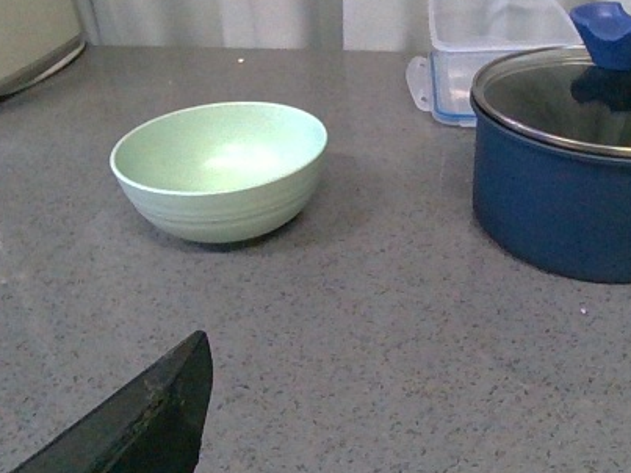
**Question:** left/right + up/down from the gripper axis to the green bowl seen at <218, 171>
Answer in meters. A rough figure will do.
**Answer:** Left: 0.14 meters / down: 0.13 meters.

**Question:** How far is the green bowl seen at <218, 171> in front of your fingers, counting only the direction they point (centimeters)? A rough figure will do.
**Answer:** 32 centimeters.

